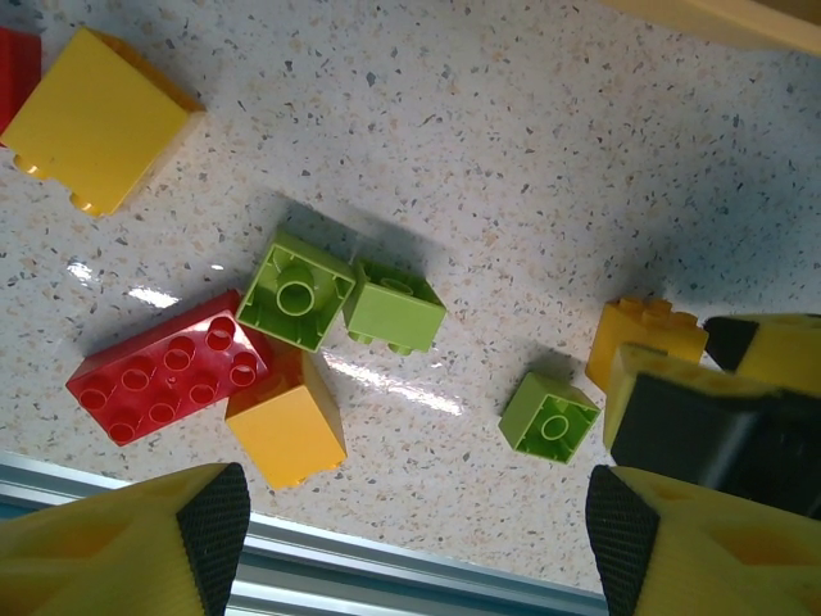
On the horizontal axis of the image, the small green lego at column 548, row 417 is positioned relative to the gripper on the right.
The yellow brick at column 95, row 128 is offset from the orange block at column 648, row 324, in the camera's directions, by 0.18 m to the left, 0.06 m up and 0.07 m back.
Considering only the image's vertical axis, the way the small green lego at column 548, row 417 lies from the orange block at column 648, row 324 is down.
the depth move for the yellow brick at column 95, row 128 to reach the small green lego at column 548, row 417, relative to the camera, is farther
